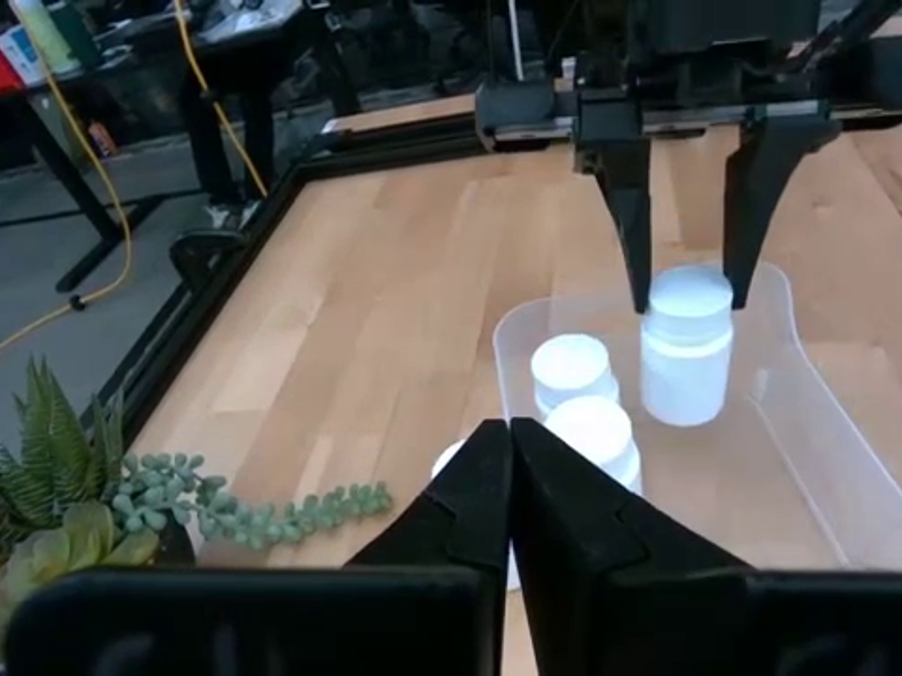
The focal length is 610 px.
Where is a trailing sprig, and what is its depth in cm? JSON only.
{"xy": [164, 489], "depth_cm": 30.0}
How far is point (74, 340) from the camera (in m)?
2.154
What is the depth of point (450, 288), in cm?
47.5
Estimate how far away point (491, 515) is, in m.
0.069
